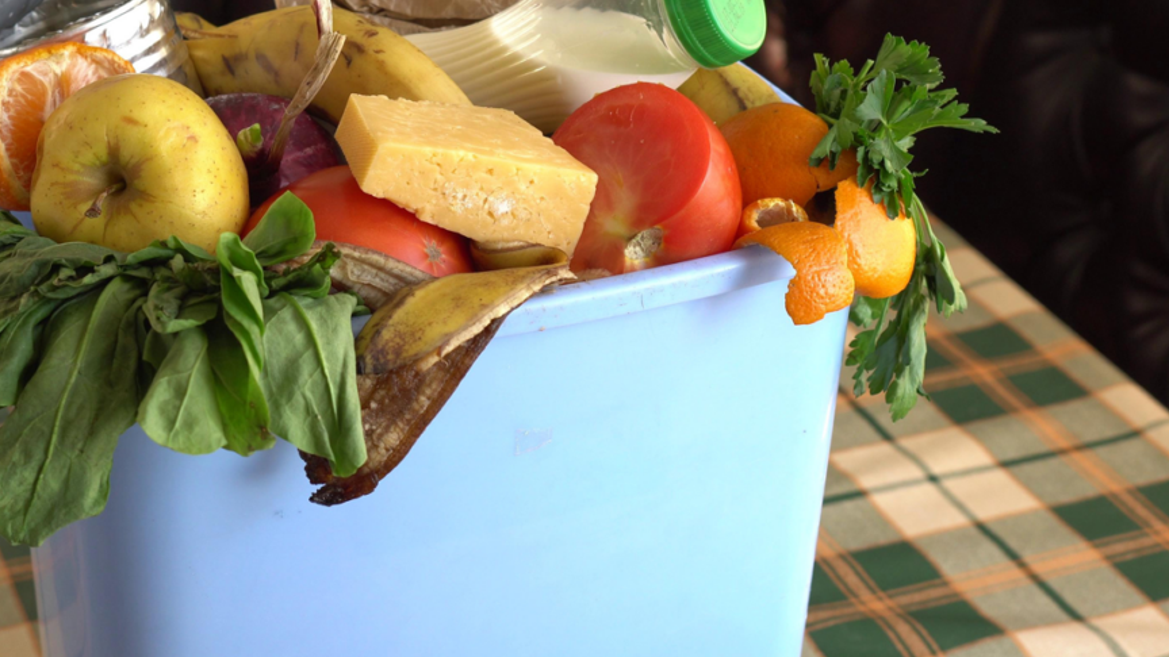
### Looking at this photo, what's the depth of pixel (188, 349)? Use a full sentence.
Seen from the camera, pixel (188, 349) lies at a depth of 50.6 centimeters.

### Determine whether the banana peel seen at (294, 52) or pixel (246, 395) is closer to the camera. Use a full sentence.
Of the banana peel seen at (294, 52) and pixel (246, 395), the camera is closer to pixel (246, 395).

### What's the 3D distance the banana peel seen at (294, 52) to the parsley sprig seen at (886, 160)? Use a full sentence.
In the real scene, the banana peel seen at (294, 52) and the parsley sprig seen at (886, 160) are separated by 21.7 centimeters, point to point.

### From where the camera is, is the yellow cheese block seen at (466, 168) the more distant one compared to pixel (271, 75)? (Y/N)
N

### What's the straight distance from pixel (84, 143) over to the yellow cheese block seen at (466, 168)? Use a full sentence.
The estimated distance from the yellow cheese block seen at (466, 168) to pixel (84, 143) is 11.6 centimeters.

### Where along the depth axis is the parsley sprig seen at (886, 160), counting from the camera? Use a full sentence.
Seen from the camera, the parsley sprig seen at (886, 160) lies at a depth of 58.2 centimeters.

